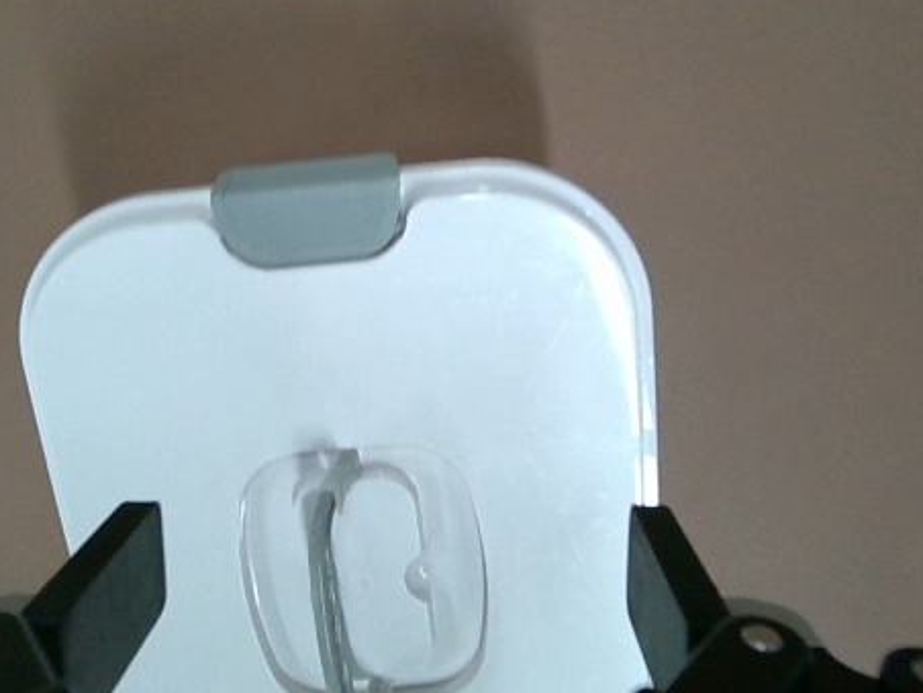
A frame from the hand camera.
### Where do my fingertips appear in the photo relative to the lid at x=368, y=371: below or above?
Below.

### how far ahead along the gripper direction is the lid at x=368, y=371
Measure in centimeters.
Approx. 13.0cm.

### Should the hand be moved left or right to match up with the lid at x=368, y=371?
Left.

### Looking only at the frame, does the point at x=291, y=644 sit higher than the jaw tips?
No.

